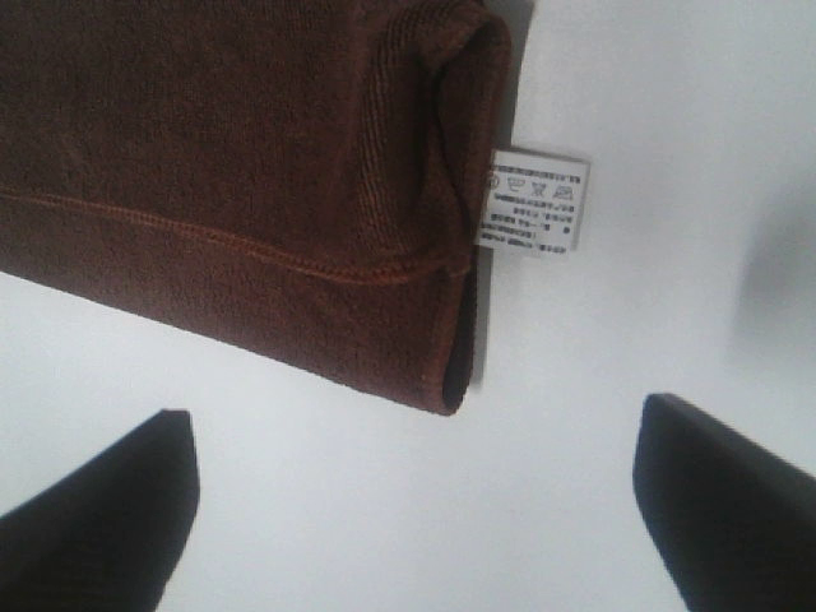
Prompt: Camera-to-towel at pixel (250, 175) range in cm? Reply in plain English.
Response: The camera's distance to the towel at pixel (250, 175) comes out to 18.8 centimetres.

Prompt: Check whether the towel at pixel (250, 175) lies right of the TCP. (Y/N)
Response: N

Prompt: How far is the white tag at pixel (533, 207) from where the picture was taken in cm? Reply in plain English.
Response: The white tag at pixel (533, 207) has a depth from the camera of 16.7 centimetres.

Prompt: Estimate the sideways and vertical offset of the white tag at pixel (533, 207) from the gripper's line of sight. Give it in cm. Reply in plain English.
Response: The alignment correction needed for the white tag at pixel (533, 207) in the gripper's frame is 3.4 centimetres right and 3.1 centimetres up.

